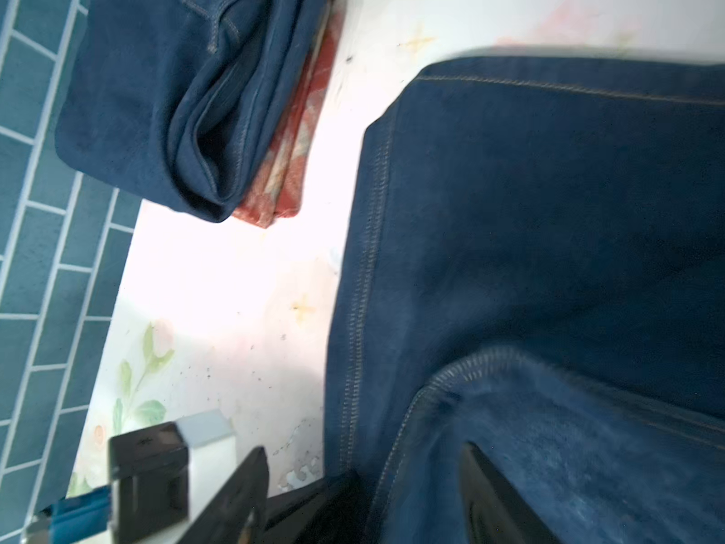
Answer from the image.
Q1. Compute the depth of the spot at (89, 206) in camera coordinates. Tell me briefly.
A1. The spot at (89, 206) has a depth from the camera of 39.6 cm.

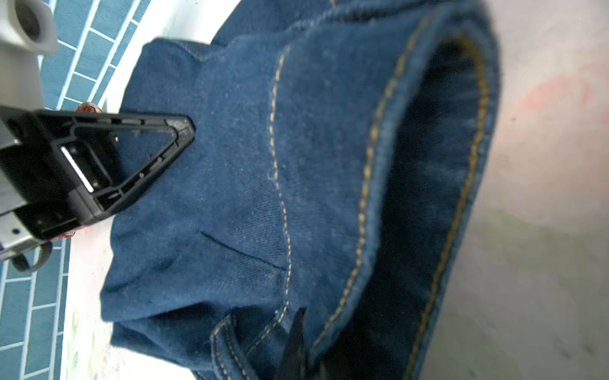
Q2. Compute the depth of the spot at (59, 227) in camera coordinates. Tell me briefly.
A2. The spot at (59, 227) has a depth from the camera of 14.4 cm.

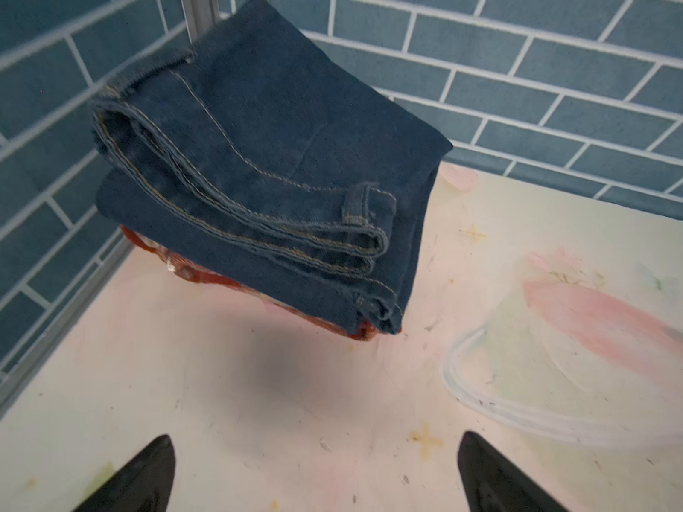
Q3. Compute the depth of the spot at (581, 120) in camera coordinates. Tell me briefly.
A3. The spot at (581, 120) has a depth from the camera of 38.2 cm.

